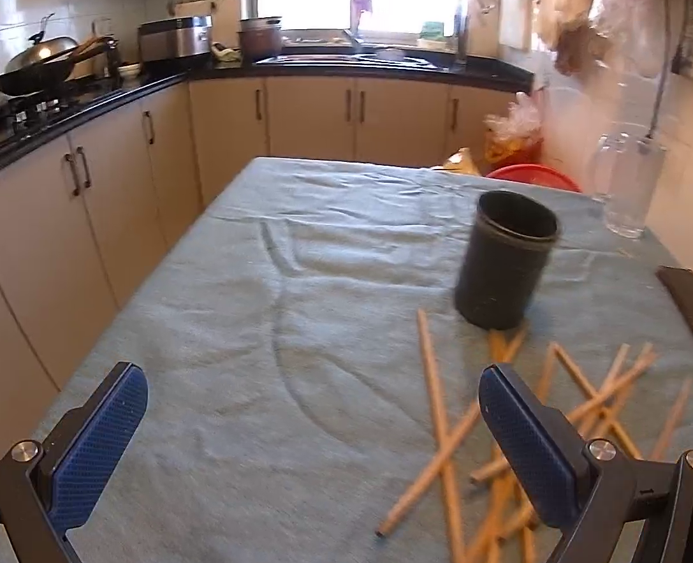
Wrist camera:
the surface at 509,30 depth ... 1.37 metres
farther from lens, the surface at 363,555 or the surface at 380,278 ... the surface at 380,278
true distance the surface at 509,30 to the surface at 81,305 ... 1.96 metres
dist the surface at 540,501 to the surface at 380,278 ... 0.32 metres
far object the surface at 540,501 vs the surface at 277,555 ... the surface at 277,555
